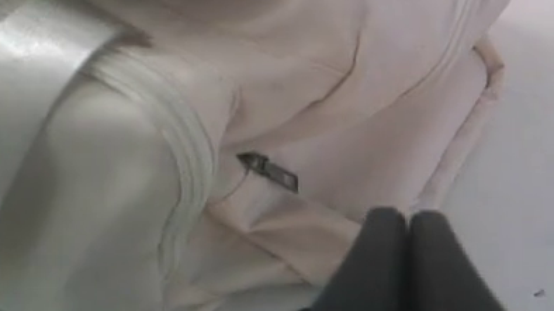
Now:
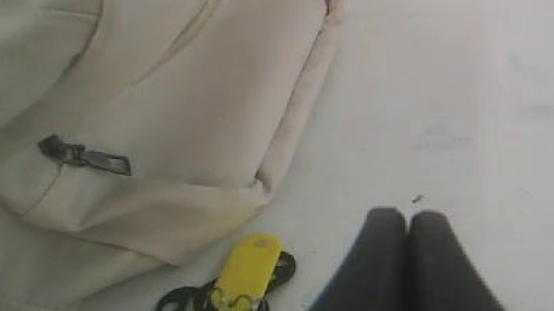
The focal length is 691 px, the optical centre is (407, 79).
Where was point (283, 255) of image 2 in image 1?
hidden
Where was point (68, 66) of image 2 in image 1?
[307, 107]
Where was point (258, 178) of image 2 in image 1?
hidden
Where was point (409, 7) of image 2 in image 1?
out of view
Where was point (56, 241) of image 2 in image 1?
[227, 235]
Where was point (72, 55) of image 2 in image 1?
[314, 99]
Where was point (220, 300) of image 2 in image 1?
out of view
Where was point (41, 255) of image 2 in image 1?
[213, 244]
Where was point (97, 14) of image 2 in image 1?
[345, 73]
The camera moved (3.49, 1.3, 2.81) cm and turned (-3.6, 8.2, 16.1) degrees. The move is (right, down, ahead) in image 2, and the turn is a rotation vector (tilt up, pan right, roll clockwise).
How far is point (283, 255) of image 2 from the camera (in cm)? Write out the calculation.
Same point in image 1: hidden, so can't triangulate
Depth by eye ≈ 31.4 cm
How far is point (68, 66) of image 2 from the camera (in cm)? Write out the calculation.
Same point in image 1: (307, 107)
Lens distortion: small
Corrected for the turn = (307, 107) rotated by (3.6, -8.2, -16.1) degrees = (211, 106)
Parallax in x = 211 − 68 = 143 px
Pixels from centre = 211 − 407 = -196 px
Depth = (focal length × move right − pixels from centre × move ahead) / parallax = (691 × 3.49 − (-196) × 2.81) / 143 = (2411.59 − (-550.76)) / 143 = 2962.35 / 143 = 20.7 cm
